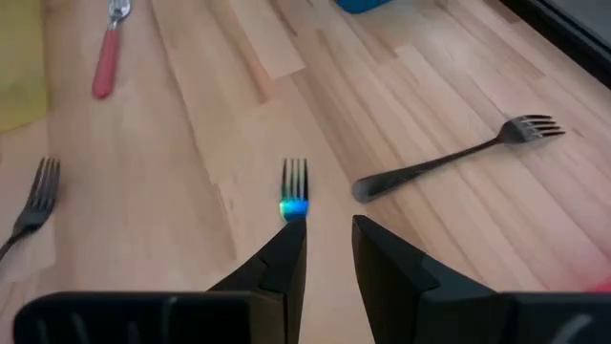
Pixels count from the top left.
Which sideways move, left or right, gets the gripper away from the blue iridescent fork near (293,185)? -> right
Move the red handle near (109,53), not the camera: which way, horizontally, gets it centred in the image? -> right
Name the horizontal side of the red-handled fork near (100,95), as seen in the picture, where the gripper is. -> right
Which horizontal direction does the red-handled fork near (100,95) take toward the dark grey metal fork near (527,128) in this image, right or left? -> right
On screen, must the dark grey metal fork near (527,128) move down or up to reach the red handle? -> up
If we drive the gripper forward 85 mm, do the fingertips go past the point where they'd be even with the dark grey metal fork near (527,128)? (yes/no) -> No
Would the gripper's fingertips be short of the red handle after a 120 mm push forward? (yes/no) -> Yes
